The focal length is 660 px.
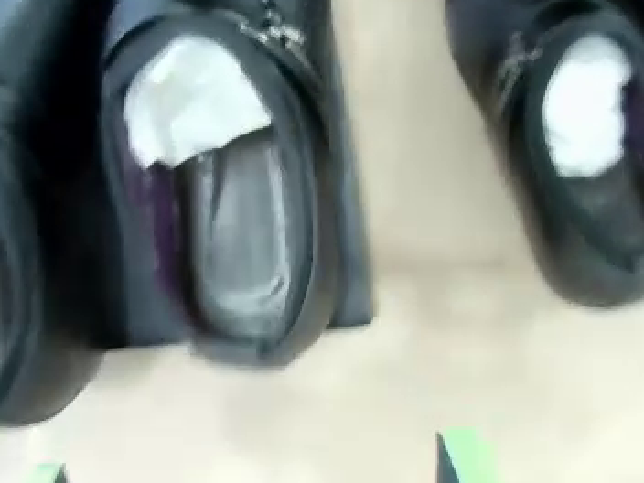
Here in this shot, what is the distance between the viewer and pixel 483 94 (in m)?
0.34

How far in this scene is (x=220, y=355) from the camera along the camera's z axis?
0.711 ft

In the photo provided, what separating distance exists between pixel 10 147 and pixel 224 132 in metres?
0.08

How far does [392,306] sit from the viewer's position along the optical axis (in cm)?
36.5

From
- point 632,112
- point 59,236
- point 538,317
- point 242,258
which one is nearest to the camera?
point 59,236

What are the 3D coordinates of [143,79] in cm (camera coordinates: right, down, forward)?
(-5.8, -5.4, 21.1)

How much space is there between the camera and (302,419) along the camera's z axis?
36.2 centimetres

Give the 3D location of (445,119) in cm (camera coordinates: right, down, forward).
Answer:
(7.2, -7.0, 37.6)

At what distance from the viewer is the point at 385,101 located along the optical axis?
38.2 cm

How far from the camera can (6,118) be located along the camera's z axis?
0.22 metres

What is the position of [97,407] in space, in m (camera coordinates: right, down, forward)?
(-0.135, 0.100, 0.377)

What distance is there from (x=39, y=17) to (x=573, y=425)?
1.108 ft

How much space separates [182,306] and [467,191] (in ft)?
0.62

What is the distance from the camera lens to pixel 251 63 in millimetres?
208

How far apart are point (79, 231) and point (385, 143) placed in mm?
184

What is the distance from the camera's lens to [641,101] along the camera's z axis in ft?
0.98

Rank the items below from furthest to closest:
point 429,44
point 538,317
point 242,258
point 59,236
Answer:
point 429,44, point 538,317, point 242,258, point 59,236

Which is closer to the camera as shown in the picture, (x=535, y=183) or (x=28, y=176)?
(x=28, y=176)

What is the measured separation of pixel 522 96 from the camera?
11.55 inches

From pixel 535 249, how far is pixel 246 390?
0.18m

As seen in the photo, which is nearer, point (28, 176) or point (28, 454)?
point (28, 176)

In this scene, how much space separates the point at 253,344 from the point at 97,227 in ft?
0.46

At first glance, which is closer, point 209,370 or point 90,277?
point 90,277
